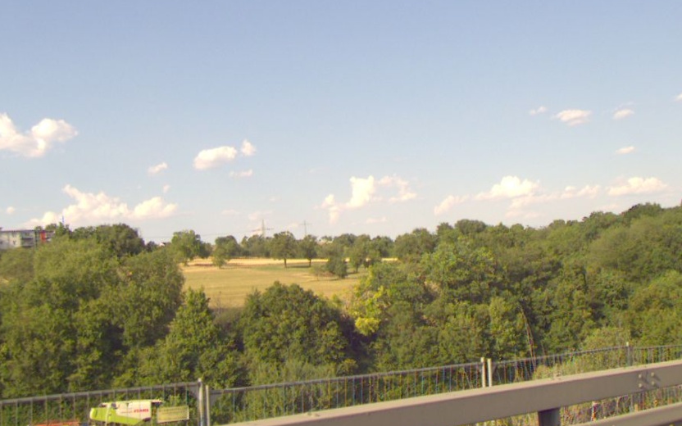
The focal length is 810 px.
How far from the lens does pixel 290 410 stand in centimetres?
5556

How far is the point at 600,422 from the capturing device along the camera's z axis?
10227mm

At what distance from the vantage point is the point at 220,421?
58.6 meters

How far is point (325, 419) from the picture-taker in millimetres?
56495

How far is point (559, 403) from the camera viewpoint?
66.7 metres

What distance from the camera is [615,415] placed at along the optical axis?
9457 mm

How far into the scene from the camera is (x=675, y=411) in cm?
1142

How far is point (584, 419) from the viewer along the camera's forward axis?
31.4 ft

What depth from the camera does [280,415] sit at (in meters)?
55.8
